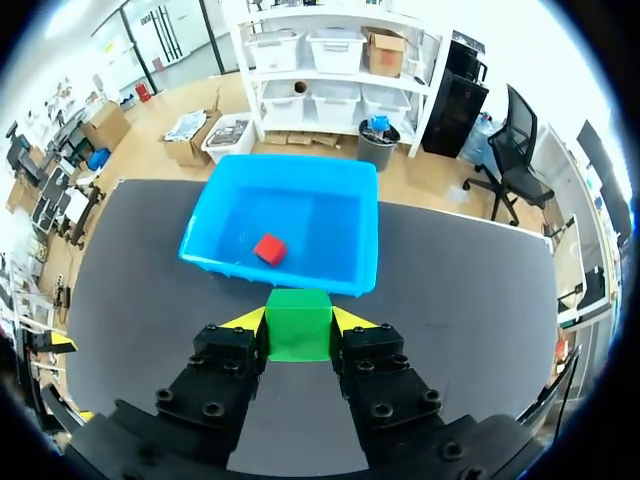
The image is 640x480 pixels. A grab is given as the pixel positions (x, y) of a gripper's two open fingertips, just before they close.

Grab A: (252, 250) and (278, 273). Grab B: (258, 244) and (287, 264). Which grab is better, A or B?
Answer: B

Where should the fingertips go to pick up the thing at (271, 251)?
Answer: [[246, 248], [298, 264]]

